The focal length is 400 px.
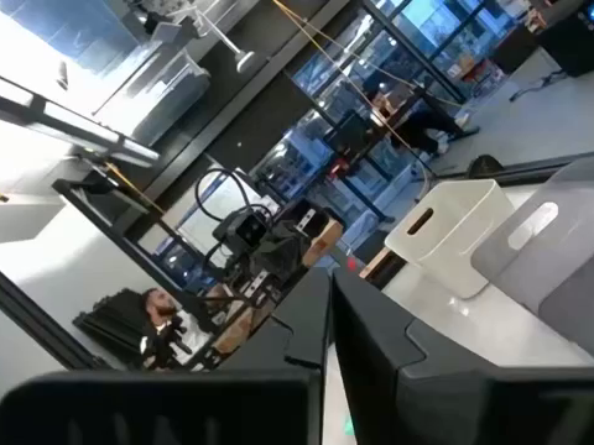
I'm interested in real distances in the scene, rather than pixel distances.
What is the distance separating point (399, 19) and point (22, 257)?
3.57 metres

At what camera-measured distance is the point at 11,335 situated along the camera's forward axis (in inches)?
111.80

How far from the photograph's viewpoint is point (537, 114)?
2.77 meters

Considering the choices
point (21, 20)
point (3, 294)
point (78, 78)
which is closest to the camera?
point (3, 294)

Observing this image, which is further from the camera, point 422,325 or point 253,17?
point 253,17

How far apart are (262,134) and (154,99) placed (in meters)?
0.91

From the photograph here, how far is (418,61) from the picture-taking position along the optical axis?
3524 mm

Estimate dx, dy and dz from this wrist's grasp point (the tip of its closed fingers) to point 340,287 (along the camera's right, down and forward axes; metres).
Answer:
(-0.001, -0.003, -0.016)

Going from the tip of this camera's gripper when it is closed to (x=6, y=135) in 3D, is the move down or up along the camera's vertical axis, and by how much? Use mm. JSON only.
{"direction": "up", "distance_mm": 551}

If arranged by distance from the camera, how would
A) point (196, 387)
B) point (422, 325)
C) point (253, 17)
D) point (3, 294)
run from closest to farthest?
point (196, 387)
point (422, 325)
point (3, 294)
point (253, 17)

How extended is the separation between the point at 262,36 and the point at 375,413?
3.73 metres

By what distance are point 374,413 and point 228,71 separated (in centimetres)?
364.5

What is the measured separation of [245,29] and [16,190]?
2.18 m

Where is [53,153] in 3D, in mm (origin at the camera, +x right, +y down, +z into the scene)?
(-1736, -491, 2874)

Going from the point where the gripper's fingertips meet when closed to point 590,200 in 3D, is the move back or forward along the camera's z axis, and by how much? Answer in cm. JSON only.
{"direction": "forward", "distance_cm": 26.8}

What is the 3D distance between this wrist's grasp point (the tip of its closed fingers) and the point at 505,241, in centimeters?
33.6

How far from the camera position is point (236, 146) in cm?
345.7

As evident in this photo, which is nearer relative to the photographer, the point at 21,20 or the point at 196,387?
the point at 196,387

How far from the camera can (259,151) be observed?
3.46 metres

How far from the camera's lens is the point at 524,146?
8.419 ft

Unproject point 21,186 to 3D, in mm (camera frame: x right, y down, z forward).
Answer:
(-1937, -257, 2829)

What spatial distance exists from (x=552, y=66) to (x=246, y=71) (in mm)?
2459

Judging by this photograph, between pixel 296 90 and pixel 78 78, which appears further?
pixel 296 90

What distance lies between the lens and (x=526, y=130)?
270.8 centimetres

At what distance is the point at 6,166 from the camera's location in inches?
104.13

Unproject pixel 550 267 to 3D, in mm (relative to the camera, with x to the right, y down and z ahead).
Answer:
(228, 41, 361)

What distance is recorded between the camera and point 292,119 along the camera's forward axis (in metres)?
3.47
